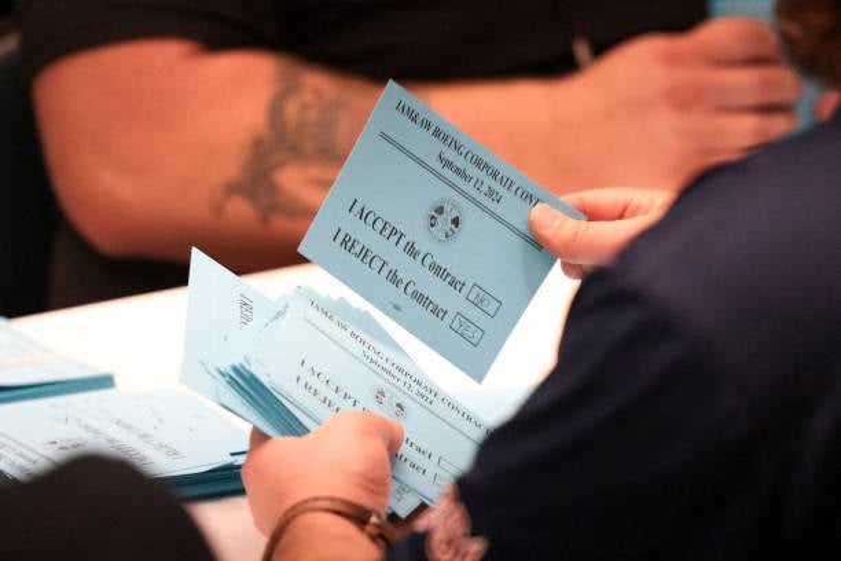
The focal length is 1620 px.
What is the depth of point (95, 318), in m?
1.173
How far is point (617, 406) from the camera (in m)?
0.703
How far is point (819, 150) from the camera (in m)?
0.715
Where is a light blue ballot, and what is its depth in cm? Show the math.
Location: (434, 231)
Endpoints: (366, 127), (503, 341)
Apparent size = sqrt((503 - 366)**2 + (341 - 127)**2) = 254 px
Physical size ~ 14.8 cm
Distance from the camera = focal length * physical size / apparent size = 1620 * 14.8 / 254 = 94.4 cm
